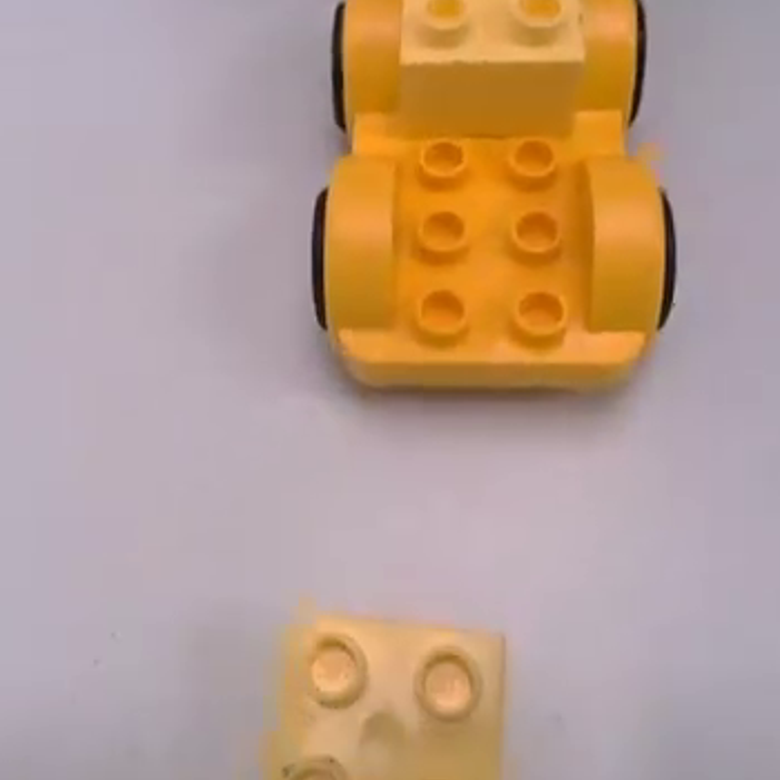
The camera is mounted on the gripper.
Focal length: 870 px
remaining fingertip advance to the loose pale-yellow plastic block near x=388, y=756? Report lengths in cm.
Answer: 1.0
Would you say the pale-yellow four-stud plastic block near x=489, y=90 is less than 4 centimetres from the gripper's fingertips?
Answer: No.
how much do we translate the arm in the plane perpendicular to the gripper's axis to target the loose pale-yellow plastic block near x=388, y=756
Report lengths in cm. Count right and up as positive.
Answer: 0.2, -2.7
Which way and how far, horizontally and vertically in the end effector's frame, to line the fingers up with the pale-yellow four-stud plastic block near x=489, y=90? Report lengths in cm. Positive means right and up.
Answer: 2.0, 4.6
